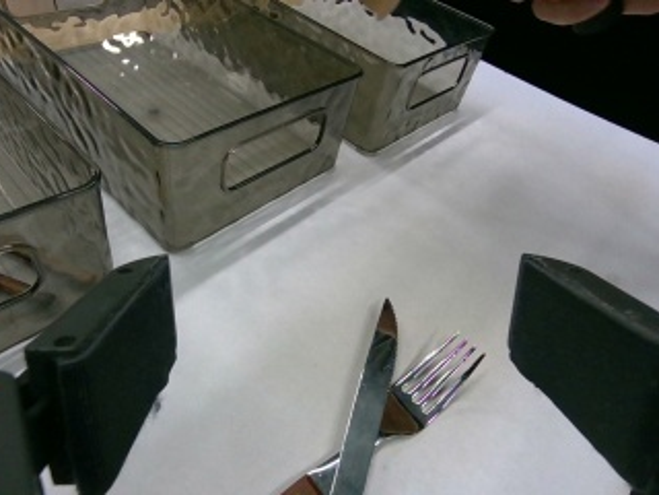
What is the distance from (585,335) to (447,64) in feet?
1.09

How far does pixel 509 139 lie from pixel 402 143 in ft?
0.38

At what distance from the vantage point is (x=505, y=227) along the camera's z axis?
335 millimetres

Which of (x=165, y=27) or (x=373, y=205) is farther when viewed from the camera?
(x=165, y=27)

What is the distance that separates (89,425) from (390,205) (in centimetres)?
27.9

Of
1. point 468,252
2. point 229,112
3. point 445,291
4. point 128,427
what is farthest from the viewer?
point 229,112

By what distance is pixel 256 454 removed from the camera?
19.1cm

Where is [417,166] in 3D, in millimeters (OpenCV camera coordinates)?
(70, -66, 366)

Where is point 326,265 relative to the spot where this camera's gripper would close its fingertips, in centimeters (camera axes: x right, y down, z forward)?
(-0.6, 0.3, 16.0)

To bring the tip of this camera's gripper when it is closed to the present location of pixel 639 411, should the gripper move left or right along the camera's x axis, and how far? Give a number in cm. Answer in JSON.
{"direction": "right", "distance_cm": 4.3}

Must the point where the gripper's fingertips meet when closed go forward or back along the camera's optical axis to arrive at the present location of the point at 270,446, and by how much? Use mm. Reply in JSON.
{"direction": "forward", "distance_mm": 81}

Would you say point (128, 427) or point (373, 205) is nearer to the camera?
point (128, 427)

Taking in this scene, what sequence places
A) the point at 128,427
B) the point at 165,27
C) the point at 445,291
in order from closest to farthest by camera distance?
the point at 128,427 → the point at 445,291 → the point at 165,27

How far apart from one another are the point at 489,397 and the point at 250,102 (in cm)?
28.6

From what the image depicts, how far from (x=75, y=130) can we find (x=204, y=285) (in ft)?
0.41

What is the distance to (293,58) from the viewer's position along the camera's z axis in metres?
0.32

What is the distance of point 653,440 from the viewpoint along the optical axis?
69 mm

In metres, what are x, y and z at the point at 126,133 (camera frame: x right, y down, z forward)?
(-0.101, -0.057, 0.217)

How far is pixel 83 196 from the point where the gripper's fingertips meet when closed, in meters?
0.12

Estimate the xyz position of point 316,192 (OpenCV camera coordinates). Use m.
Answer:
(-0.010, -0.039, 0.318)

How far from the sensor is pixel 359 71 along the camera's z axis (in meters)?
0.29

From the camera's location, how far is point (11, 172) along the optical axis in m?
0.27

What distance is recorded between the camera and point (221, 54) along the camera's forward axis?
37.4 centimetres

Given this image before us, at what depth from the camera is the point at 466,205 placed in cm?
34.3

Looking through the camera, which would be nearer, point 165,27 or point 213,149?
point 213,149

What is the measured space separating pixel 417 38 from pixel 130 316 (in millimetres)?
446

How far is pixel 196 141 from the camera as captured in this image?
0.683ft
